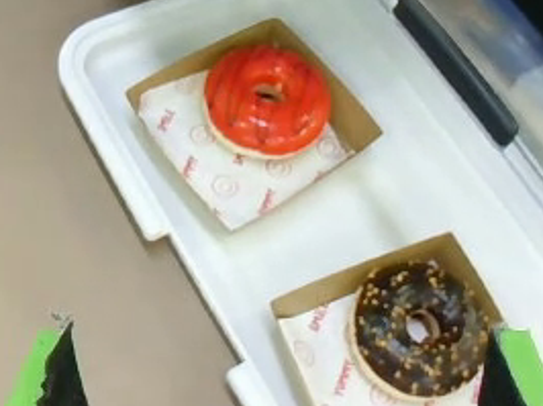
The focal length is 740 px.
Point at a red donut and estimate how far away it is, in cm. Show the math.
Position in the image: (268, 96)
Endpoints: (205, 100), (329, 100)
Apparent size = 329 - 205 = 124 px
Physical size ≈ 8.9 cm
Distance from the camera = focal length * physical size / apparent size = 740 * 8.9 / 124 = 53.1 cm
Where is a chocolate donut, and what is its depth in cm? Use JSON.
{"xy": [417, 319], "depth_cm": 46.5}
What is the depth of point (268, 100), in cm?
52.3
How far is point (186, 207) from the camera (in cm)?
49.9
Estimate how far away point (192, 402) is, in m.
0.44
